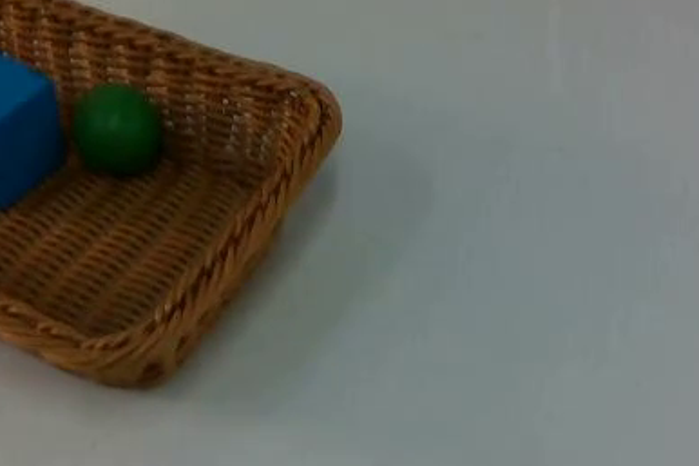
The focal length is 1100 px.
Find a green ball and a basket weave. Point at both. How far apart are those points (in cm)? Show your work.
Green ball: pixel (116, 129), depth ≈ 54.3 cm
Basket weave: pixel (104, 274), depth ≈ 52.7 cm
Difference in the image plane ≈ 7.3 cm
Depth difference = 54.3 - 52.7 = 1.6 cm
Distance = √(difference in the image plane² + depth difference²) = √(7.3² + 1.6²) = 7.5 cm
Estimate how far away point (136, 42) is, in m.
0.557
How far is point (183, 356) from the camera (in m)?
0.494
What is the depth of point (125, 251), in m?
0.536
